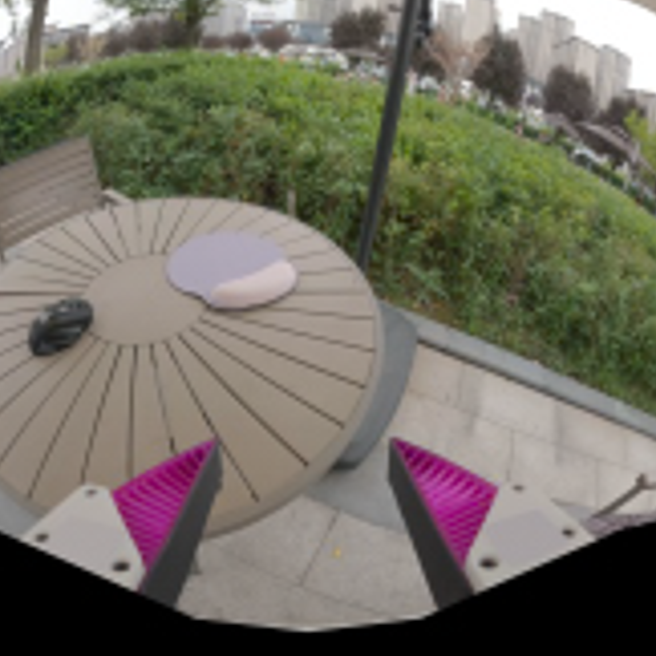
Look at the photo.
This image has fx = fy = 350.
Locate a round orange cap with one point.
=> I don't see a round orange cap.
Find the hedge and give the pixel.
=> [447, 176]
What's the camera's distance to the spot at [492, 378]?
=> 65.3in
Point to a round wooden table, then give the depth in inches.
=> [180, 366], 18.1in
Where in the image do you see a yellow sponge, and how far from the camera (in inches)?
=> I can't tell, because I don't see any yellow sponge.
